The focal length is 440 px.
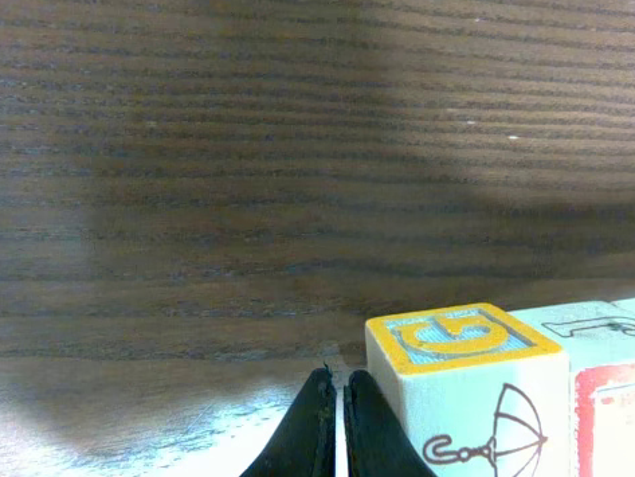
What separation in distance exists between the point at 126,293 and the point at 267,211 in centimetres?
3.7

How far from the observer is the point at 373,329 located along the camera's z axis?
9.5 centimetres

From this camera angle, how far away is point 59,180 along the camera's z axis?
3.75 inches

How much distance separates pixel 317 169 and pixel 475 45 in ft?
0.176

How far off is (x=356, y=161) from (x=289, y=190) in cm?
1.8

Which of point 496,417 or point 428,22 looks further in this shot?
point 428,22

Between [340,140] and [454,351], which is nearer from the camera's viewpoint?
[454,351]

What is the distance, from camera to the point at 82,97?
94 mm

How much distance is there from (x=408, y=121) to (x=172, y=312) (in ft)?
0.242

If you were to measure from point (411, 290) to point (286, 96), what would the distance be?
58mm

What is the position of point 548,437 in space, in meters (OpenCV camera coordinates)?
(0.044, 0.038, 0.080)

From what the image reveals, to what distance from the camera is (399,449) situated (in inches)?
2.37

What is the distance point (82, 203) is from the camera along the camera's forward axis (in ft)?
0.317

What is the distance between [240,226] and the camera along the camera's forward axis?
0.341ft

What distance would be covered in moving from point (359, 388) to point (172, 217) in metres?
0.056

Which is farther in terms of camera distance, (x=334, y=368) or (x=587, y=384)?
(x=334, y=368)

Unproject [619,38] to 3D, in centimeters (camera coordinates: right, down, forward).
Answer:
(8.7, -5.8, 12.0)

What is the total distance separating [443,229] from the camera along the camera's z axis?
0.376ft

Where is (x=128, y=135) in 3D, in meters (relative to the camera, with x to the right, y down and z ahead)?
(-0.041, -0.023, 0.097)

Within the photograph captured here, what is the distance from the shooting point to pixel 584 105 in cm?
12.0

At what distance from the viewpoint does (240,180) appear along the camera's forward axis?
0.103 metres
